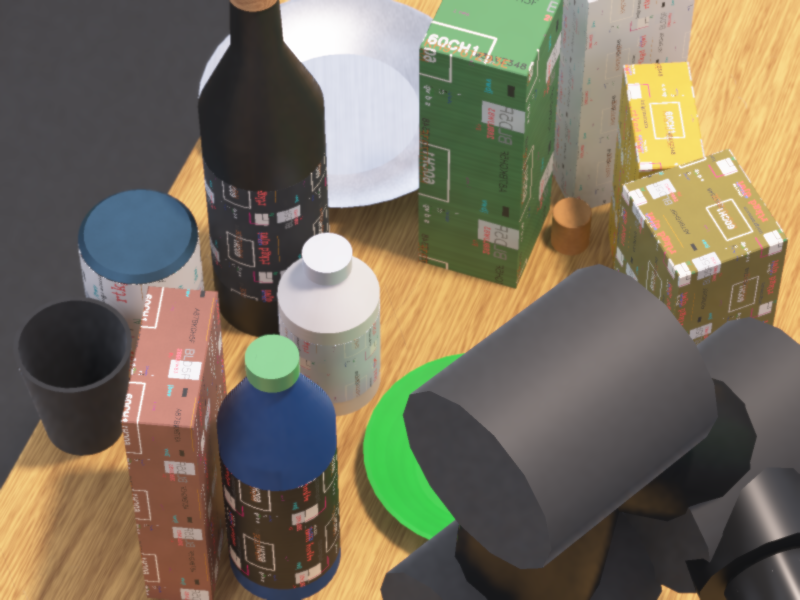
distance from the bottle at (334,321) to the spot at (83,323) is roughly 0.16 m
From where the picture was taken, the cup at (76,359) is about 1.75 m away.
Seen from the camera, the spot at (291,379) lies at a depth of 1.53 m.
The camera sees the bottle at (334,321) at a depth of 1.69 m.
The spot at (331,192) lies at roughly 1.85 m from the camera.
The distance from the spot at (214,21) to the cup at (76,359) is 1.12 m.
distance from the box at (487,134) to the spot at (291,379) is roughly 0.25 m
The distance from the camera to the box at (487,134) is 1.71 m.
